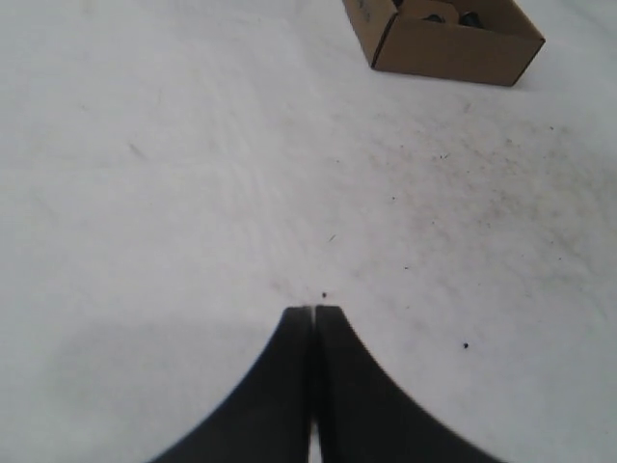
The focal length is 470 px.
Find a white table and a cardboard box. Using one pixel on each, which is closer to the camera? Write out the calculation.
White table: pixel (173, 173), depth ≈ 27.7 cm
Cardboard box: pixel (453, 47), depth ≈ 40.7 cm
Compare the depths: 27.7 < 40.7
Answer: white table
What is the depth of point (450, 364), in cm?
24.3
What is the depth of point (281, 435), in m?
0.067
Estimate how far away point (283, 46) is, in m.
0.393
